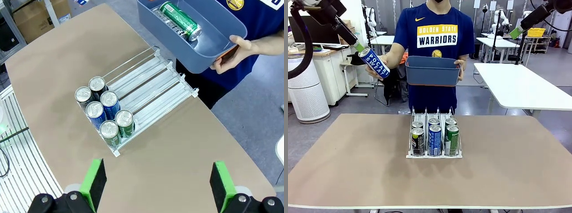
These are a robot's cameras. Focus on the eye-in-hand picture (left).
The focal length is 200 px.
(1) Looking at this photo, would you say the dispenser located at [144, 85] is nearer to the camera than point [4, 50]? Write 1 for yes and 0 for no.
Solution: 1
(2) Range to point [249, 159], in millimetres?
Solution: Maybe 641mm.
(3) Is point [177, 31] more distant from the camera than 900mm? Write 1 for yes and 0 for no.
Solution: 0
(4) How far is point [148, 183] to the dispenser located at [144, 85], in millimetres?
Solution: They're about 354mm apart.
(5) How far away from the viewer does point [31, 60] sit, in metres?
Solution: I'd estimate 0.794m.
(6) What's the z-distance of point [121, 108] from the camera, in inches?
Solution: Approximately 27.8in.
